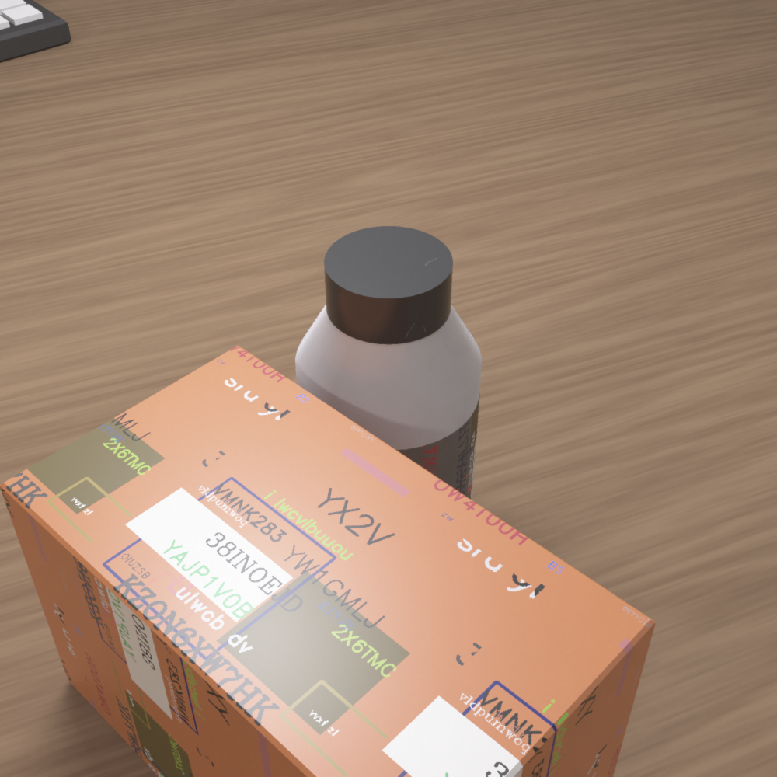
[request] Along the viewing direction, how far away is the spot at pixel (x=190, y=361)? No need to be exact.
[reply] 363mm
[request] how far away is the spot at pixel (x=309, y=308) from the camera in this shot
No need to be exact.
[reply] 387mm
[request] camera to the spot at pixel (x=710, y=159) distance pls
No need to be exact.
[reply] 473mm
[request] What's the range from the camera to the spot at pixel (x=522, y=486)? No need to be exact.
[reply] 318mm
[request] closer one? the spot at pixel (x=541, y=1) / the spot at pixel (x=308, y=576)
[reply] The spot at pixel (x=308, y=576)
